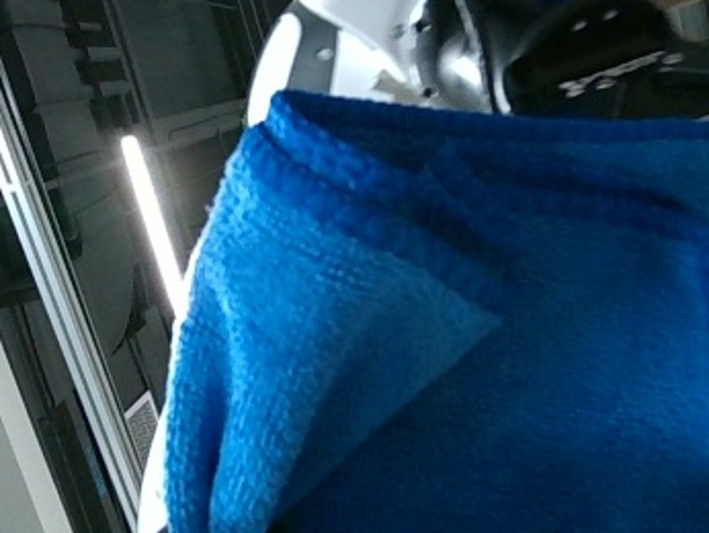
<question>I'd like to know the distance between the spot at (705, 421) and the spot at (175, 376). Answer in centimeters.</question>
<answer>9</answer>
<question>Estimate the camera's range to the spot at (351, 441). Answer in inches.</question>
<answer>5</answer>
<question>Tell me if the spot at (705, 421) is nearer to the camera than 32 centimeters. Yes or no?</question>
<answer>Yes</answer>
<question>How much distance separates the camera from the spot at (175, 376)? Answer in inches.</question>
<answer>5</answer>
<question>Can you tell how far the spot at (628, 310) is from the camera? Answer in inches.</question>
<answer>6</answer>
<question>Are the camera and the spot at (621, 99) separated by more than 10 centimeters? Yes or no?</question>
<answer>Yes</answer>
